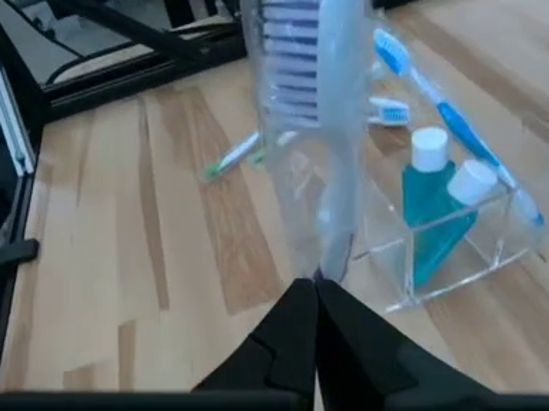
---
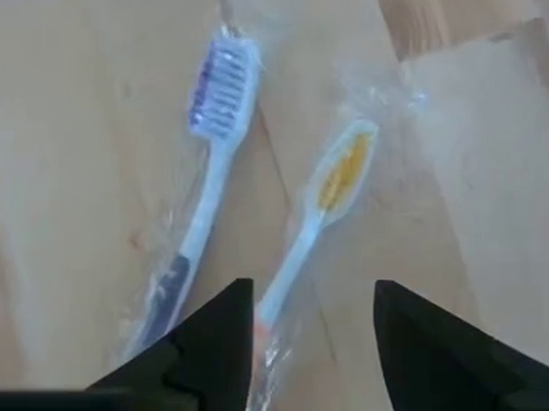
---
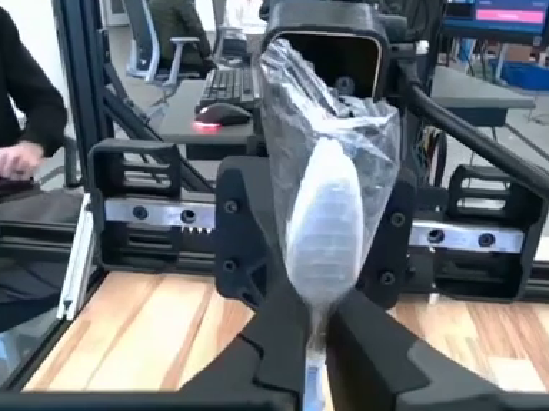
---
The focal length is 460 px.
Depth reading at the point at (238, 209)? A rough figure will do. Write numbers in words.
Seventeen centimetres.
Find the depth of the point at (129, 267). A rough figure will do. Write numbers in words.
Sixty centimetres.
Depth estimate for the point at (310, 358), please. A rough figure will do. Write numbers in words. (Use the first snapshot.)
Seven centimetres.
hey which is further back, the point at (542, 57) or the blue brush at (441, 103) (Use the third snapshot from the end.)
The point at (542, 57).
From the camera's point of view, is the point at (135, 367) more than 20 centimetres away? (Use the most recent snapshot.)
Yes.
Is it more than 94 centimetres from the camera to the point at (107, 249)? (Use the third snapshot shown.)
No.
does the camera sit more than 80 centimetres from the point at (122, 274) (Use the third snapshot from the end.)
No.
